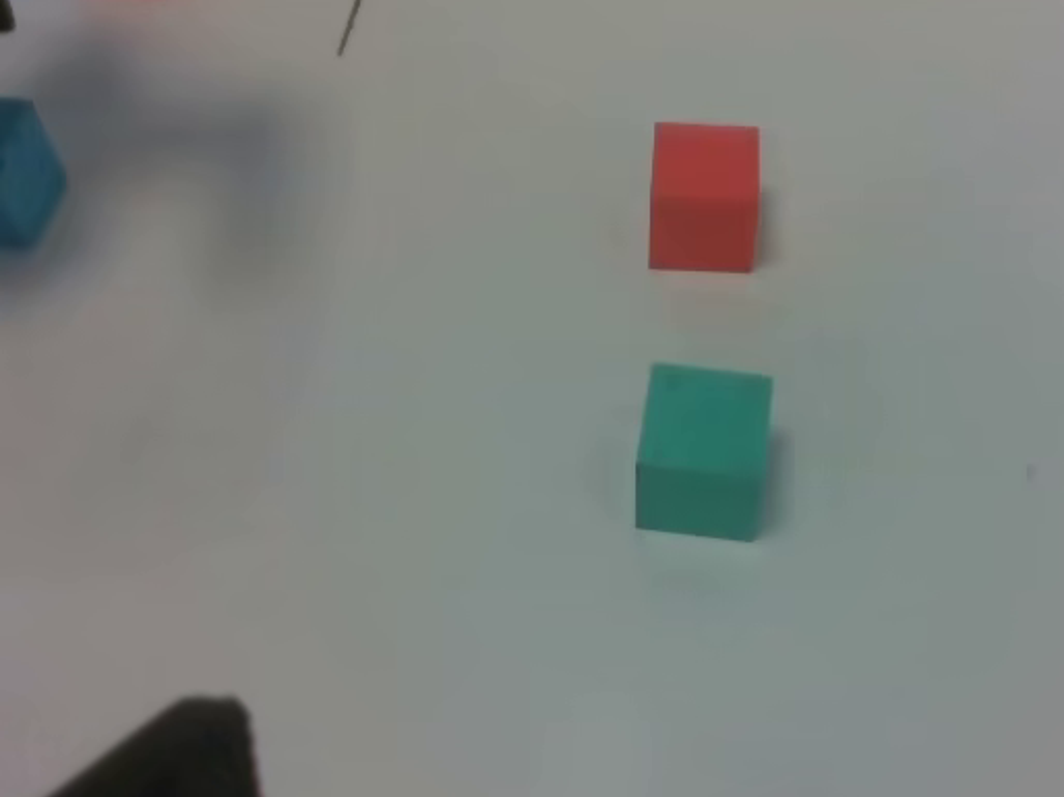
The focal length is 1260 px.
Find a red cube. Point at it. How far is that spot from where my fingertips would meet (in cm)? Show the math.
Where the fingertips would meet: pixel (692, 740), depth ≈ 12.0 cm
Red cube: pixel (706, 164), depth ≈ 47.2 cm
Forward = object depth - fingertip depth = 47.2 - 12.0 = 35.2 cm
Right of the fingertips ≈ 1.2 cm
Down from the fingertips ≈ -12.8 cm
Straight-line distance = √(forward² + right² + down²) = √(35.2² + 1.2² + (-12.8)²) = 37.5 cm
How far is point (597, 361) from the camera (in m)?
0.463
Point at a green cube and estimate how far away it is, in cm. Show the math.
Pixel: (700, 464)
Opposite edges: (694, 533), (712, 370)
Apparent size = √((712 - 694)² + (533 - 370)²) = 164 px
True size ≈ 5.4 cm
Depth = focal length × true size / apparent size = 1260 × 5.4 / 164 = 41.5 cm
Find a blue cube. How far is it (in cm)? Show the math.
Pixel: (34, 181)
Opposite edges: (33, 106), (33, 245)
Apparent size = 245 - 106 = 139 px
True size ≈ 5.2 cm
Depth = focal length × true size / apparent size = 1260 × 5.2 / 139 = 47.1 cm
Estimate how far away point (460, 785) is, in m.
0.361
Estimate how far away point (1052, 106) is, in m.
0.568
